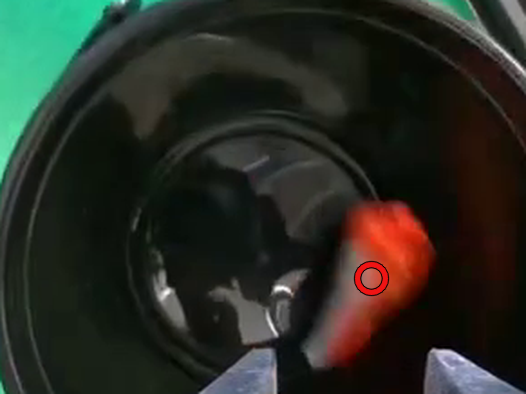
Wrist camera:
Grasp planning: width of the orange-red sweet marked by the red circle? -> Around 3.3 centimeters, I'd say.
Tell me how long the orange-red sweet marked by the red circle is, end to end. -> About 6.7 centimeters.
